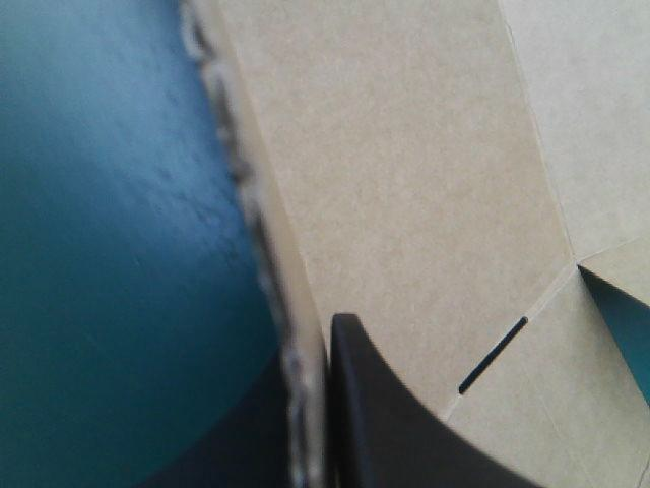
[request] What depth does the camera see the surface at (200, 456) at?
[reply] Approx. 6.5 cm.
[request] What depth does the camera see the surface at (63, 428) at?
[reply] Approx. 23.5 cm.
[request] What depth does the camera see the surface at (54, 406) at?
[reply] Approx. 23.5 cm.
